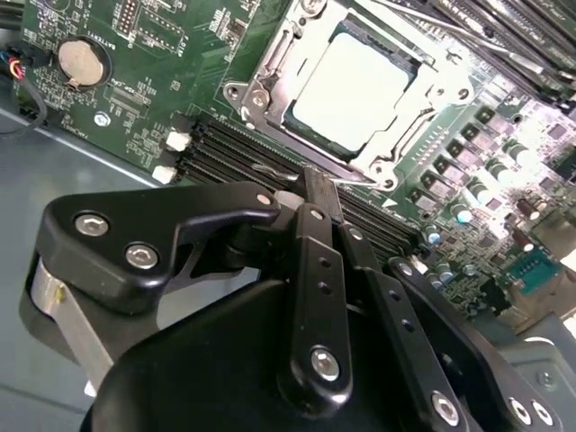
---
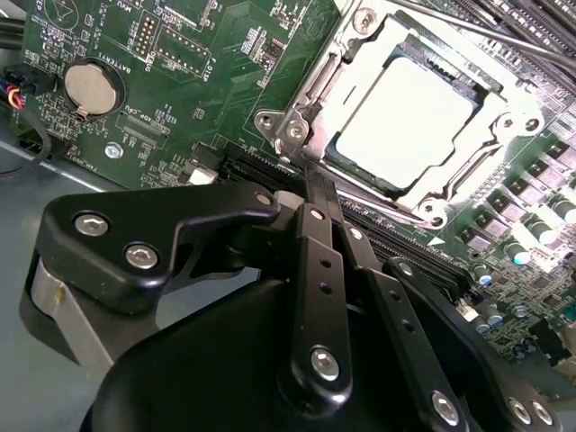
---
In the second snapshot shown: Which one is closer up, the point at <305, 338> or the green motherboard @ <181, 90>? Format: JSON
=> {"value": "point at <305, 338>"}
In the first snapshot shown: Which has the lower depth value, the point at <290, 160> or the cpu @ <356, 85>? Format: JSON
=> {"value": "cpu @ <356, 85>"}
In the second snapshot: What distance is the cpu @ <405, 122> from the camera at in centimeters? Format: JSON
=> {"value_cm": 13.9}
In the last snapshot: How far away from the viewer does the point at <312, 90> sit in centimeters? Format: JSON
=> {"value_cm": 13.6}
